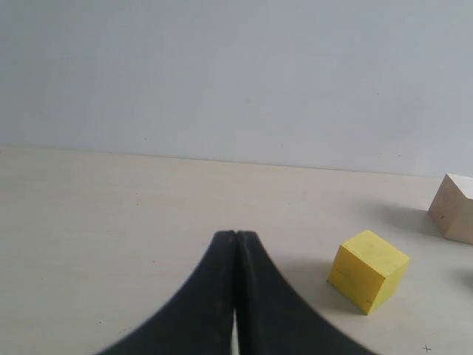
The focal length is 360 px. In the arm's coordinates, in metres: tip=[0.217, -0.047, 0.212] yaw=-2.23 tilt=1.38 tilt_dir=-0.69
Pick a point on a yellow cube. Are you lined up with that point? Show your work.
Yellow cube: at (368, 271)
Spot straight below the gripper: below the picture
Error right in the picture ~ 0.178 m
Error up in the picture ~ 0.198 m
Picture right, in the arm's axes = (cos(yaw), sin(yaw)) = (cos(-2.23), sin(-2.23)) = (-0.612, -0.790)
Picture up, in the arm's axes = (-sin(yaw), cos(yaw)) = (0.790, -0.612)
Move = error right * picture right + error up * picture up = 0.178 * (-0.612, -0.790) + 0.198 * (0.790, -0.612) = (0.047, -0.262) m
Target = tip + move = (0.217, -0.047) + (0.047, -0.262) = (0.264, -0.309) m
Distance to move = sqrt(0.047**2 + (-0.262)**2) = 0.266 m
Lined up (within 0.02 m)? 0.266 >= 0.02, so no
